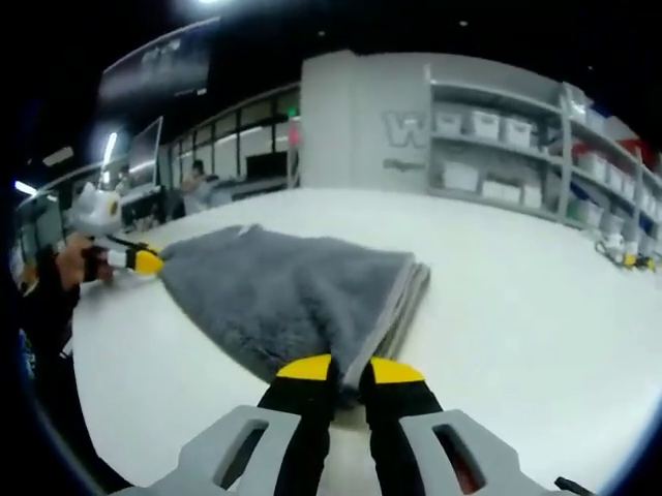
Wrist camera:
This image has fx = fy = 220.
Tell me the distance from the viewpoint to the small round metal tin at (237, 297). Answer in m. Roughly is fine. This image doesn't seem to have a small round metal tin in it.
what's the real distance the spot at (187, 166) to the spot at (375, 205)
Answer in m. Roughly is fine. 5.8 metres
Locate a person and estimate the distance from the camera (m). (194, 186), 2.4 metres
